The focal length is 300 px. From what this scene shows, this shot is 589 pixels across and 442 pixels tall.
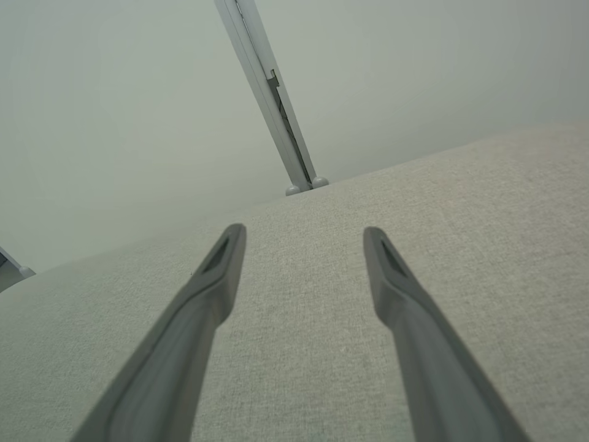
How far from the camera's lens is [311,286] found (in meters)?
0.257

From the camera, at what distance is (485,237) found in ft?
0.768

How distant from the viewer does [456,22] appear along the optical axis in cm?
51.9

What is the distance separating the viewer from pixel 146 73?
621 millimetres

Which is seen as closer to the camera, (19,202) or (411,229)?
(411,229)

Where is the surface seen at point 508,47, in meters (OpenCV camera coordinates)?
(0.403, -0.328, 0.530)

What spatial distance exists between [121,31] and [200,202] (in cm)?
39.1

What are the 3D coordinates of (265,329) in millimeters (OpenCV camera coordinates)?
(-22, 85, 239)

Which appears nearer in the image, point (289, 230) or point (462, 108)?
point (289, 230)

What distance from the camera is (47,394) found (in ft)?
0.881

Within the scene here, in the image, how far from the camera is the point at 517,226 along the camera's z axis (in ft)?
0.758

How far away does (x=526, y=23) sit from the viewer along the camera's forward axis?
50.5 cm

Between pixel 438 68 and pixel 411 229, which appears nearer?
pixel 411 229

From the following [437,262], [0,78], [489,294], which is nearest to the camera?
[489,294]

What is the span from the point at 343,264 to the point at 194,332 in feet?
0.680

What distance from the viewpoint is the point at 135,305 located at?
33.2 cm

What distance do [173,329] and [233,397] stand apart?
165 mm

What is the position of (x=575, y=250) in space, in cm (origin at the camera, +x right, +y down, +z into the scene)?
(19.8, 2.1, 19.7)

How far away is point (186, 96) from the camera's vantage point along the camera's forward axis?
63.9 centimetres

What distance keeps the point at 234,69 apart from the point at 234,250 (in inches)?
23.88

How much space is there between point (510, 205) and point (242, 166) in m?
0.568

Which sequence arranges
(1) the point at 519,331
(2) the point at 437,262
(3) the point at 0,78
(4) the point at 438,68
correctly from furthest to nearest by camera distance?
(3) the point at 0,78 > (4) the point at 438,68 > (2) the point at 437,262 > (1) the point at 519,331

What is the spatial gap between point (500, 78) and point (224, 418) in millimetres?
711
